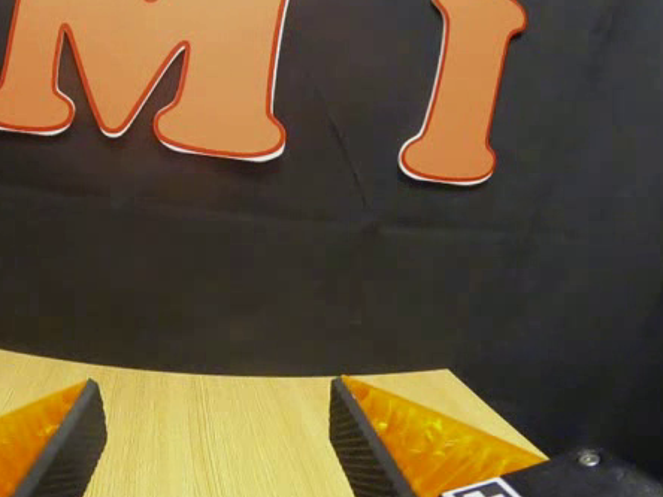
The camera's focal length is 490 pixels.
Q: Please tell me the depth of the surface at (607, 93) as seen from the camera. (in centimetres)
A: Roughly 65.1 centimetres.
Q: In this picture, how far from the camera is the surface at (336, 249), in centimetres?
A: 61.7 centimetres from the camera.
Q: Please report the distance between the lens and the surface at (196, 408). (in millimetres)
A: Roughly 587 millimetres from the viewpoint.
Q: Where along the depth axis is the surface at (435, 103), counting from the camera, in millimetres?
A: It's 567 millimetres away.
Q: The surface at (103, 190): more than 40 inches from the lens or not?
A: No.
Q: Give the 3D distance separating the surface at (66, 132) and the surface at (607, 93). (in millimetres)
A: 790 millimetres
